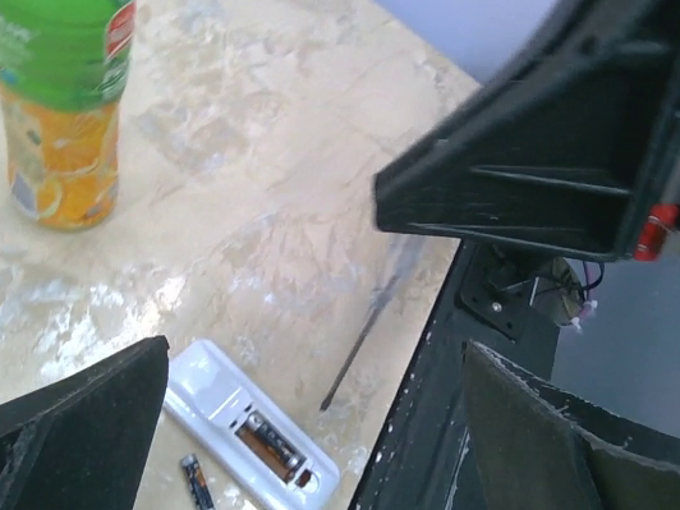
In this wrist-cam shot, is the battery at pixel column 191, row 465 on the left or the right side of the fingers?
left
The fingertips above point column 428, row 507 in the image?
yes
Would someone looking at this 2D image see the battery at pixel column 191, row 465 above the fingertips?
no
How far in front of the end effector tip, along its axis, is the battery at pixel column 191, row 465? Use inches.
approximately 1.1 in
